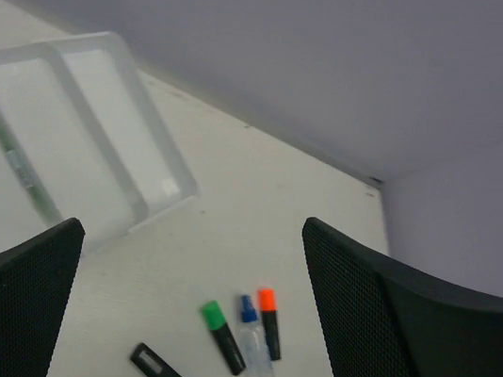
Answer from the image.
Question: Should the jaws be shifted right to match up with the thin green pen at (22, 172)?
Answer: no

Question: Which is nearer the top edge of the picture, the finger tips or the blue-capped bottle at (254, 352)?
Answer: the finger tips

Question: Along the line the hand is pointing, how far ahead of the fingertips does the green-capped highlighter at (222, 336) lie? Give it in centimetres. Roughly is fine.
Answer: 10 centimetres

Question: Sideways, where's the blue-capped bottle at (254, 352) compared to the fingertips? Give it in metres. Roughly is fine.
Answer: right: 0.08 metres

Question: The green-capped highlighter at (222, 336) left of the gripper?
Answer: no

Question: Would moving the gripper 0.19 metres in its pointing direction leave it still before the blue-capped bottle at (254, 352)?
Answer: no

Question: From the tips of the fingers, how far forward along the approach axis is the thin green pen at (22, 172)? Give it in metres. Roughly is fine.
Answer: 0.22 metres

